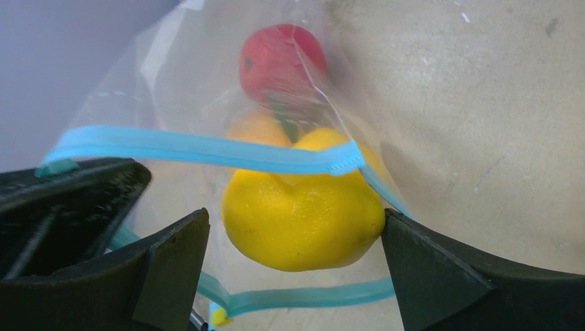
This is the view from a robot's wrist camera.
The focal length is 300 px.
I want to know how far the glossy yellow toy lemon at x=303, y=207 is from the camera. Reply in plain English. Looks like 0.120 m.
Find the left/right offset of the glossy yellow toy lemon at x=303, y=207 relative to the tips of the gripper. Reply in plain English. 0.004 m to the right.
